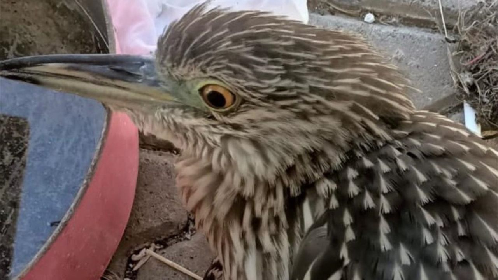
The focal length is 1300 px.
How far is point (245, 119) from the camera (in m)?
0.57
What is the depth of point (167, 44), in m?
0.58
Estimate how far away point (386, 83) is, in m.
0.59
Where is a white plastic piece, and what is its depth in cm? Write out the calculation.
Location: (471, 119)
Opposite edges: (464, 101), (478, 135)
Apparent size = √((478 − 464)² + (135 − 101)²) = 37 px
Physical size ≈ 2.3 cm
Distance = focal length × physical size ÷ apparent size = 1300 × 2.3 ÷ 37 = 80.8 cm
